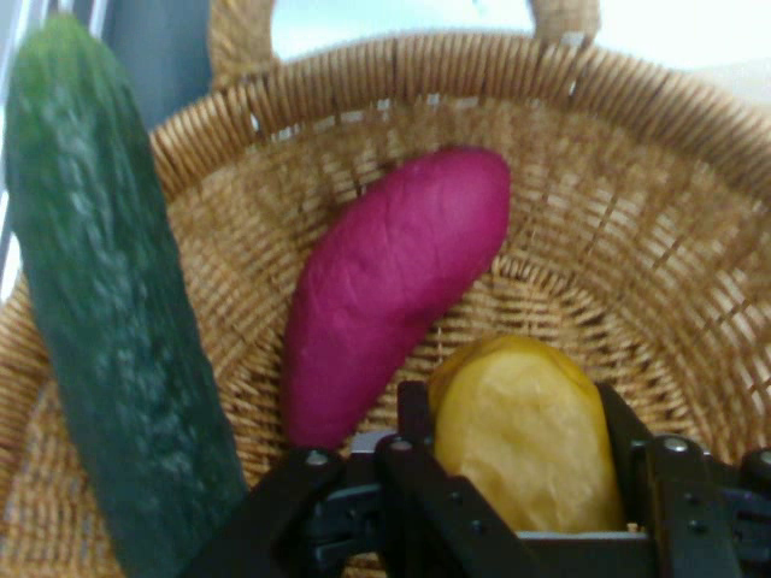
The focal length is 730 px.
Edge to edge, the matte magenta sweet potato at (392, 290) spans 45 millimeters.
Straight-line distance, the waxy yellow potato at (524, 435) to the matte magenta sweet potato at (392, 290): 81 millimeters.
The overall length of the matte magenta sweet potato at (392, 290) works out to 106 millimeters.
